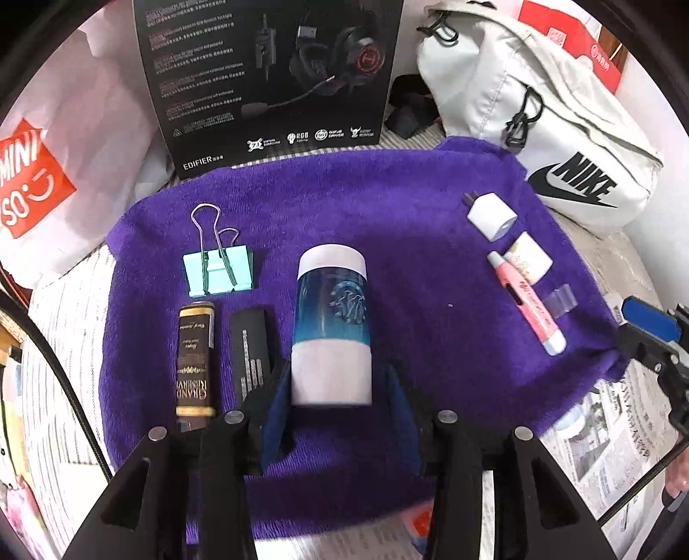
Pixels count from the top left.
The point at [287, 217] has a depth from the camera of 17.9 cm.
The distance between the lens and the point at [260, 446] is 6.7 cm.
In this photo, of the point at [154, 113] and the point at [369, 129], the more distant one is the point at [369, 129].
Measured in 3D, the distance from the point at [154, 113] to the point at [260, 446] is 25.8 cm.
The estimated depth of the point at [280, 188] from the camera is 17.2 cm.
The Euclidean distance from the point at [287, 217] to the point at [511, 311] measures 17.3 cm.
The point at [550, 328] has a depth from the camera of 14.1 cm.
